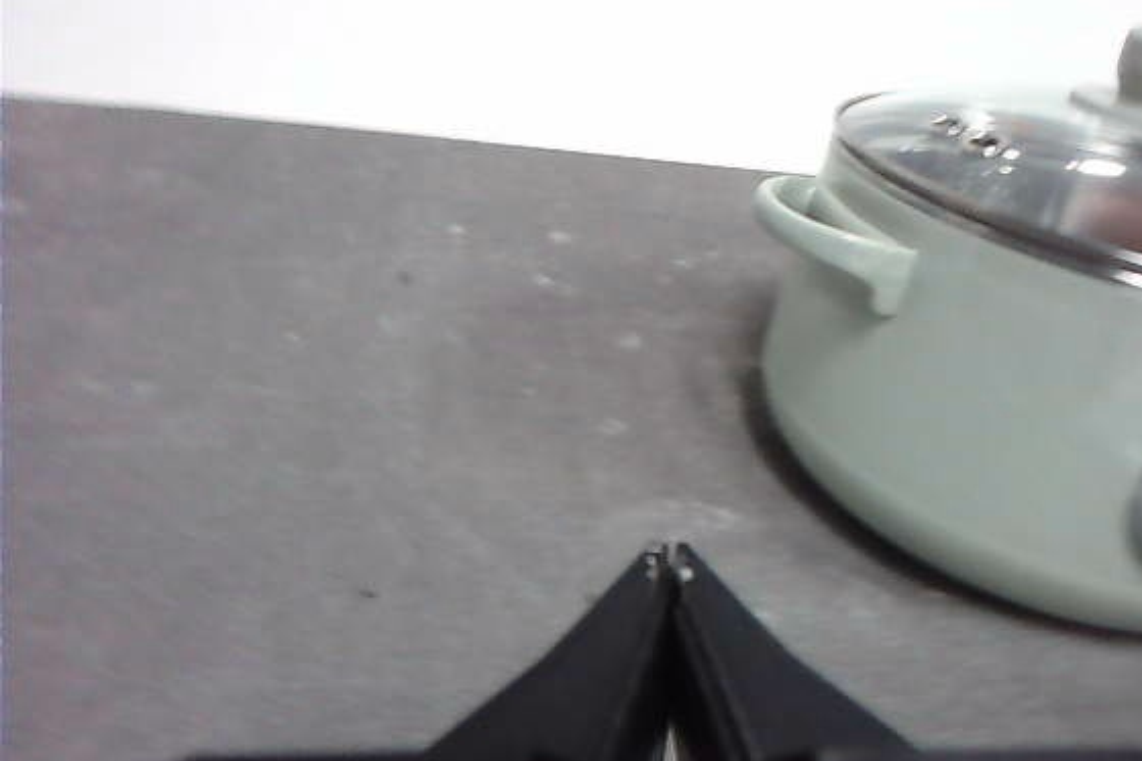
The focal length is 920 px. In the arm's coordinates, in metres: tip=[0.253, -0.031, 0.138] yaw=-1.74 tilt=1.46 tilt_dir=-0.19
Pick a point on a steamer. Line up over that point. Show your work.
Steamer: at (1000, 427)
Going straight down, the gripper lands: below the image
Error right in the image ≈ 0.114 m
Error up in the image ≈ 0.149 m
Image right, in the arm's axes = (cos(yaw), sin(yaw)) = (cos(-1.74), sin(-1.74)) = (-0.168, -0.986)
Image up, in the arm's axes = (-sin(yaw), cos(yaw)) = (0.986, -0.168)
Move = error right · image right + error up · image up = 0.114 · (-0.168, -0.986) + 0.149 · (0.986, -0.168) = (0.128, -0.137) m
Goal = tip + move = (0.253, -0.031) + (0.128, -0.137) = (0.381, -0.168) m
Distance to move = √(0.128² + (-0.137)²) = 0.187 m
Lined up to begin with (within 0.02 m)? 0.187 ≥ 0.02, so no
